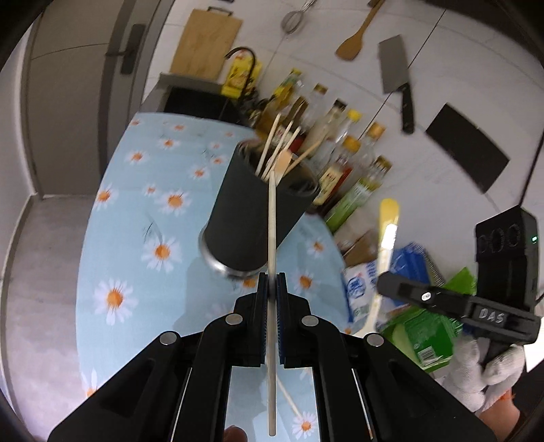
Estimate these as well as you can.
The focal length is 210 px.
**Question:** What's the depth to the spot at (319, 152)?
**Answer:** Around 19.8 inches.

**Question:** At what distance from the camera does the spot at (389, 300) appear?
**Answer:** Around 13.0 inches.

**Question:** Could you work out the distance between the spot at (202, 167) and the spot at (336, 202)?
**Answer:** Around 12.5 inches.

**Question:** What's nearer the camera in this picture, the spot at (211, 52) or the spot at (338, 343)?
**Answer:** The spot at (338, 343).

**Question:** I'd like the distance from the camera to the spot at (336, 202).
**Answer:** Around 19.1 inches.

